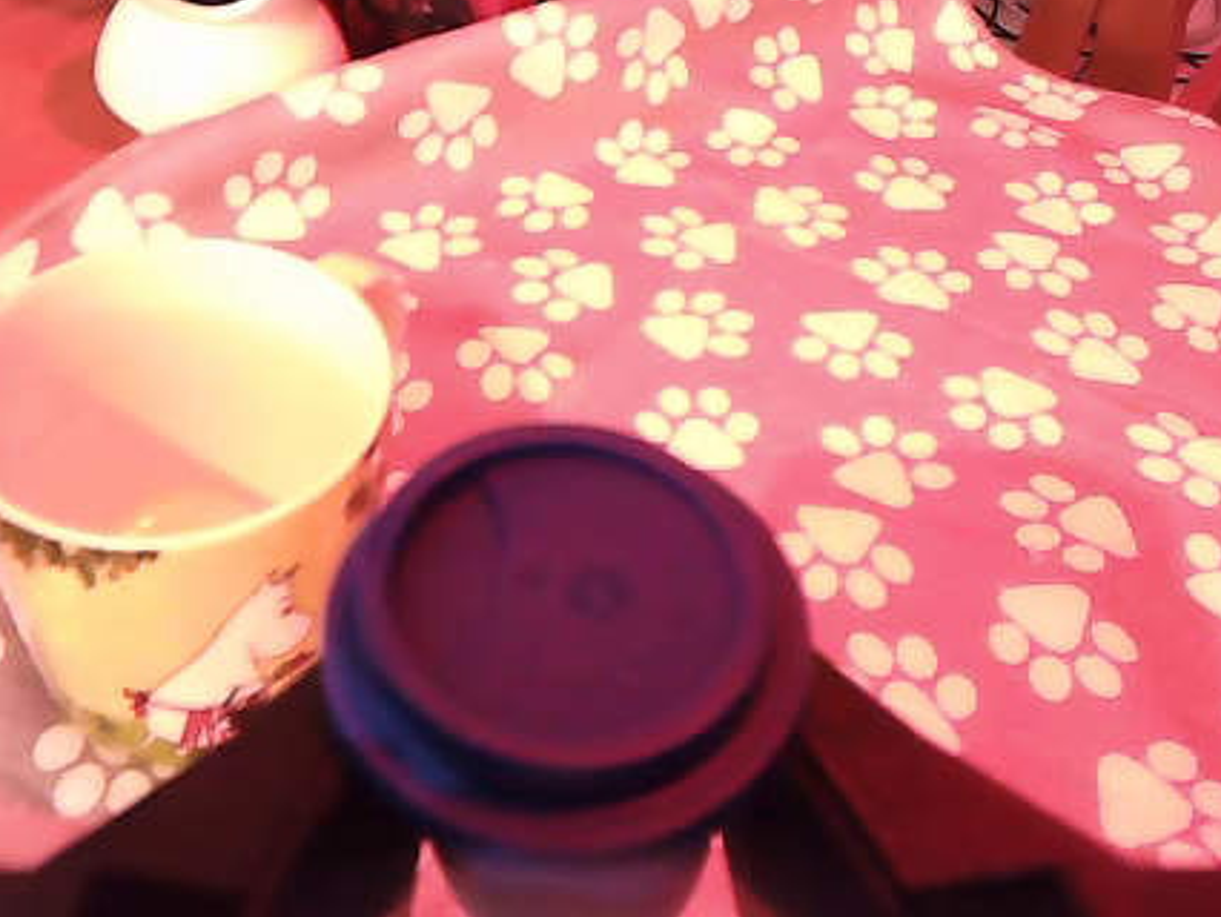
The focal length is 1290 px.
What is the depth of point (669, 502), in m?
0.092
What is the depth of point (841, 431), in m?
0.353
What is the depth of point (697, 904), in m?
0.252
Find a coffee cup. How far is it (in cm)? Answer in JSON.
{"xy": [167, 414], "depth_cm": 29.2}
